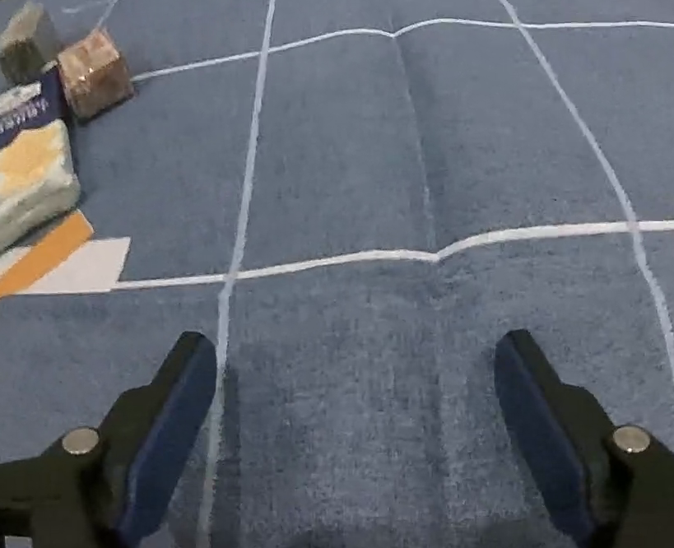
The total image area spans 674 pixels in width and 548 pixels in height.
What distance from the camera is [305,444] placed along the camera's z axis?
0.396 feet

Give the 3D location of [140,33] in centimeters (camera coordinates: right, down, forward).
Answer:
(-11.9, -13.9, 26.0)

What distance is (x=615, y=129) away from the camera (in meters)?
0.161

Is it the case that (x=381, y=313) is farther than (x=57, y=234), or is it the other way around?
(x=57, y=234)

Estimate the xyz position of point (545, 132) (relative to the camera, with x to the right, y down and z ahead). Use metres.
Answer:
(0.074, -0.049, 0.164)

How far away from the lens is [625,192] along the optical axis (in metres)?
0.145

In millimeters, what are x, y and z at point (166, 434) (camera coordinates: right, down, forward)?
(-30, 30, 85)

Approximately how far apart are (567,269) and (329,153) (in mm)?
90

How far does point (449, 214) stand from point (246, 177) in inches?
2.85

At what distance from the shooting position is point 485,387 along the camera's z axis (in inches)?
4.77

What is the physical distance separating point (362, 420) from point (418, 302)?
0.036 m

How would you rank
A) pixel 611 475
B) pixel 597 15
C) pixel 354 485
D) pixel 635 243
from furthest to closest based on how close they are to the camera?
pixel 597 15, pixel 635 243, pixel 354 485, pixel 611 475

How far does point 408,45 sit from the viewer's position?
0.207 metres

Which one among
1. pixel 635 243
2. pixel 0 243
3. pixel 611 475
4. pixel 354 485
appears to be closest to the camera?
pixel 611 475

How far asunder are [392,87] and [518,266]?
9.4 cm

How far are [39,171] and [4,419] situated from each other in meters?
0.099

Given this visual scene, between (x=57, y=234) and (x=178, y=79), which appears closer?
(x=57, y=234)

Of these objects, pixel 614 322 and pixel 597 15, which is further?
pixel 597 15

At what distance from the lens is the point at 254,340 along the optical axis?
0.456 ft

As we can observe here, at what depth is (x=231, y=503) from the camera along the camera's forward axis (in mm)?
115

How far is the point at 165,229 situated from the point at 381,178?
0.249 ft

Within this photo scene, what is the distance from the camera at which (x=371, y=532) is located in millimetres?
106

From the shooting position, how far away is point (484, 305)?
0.133 m
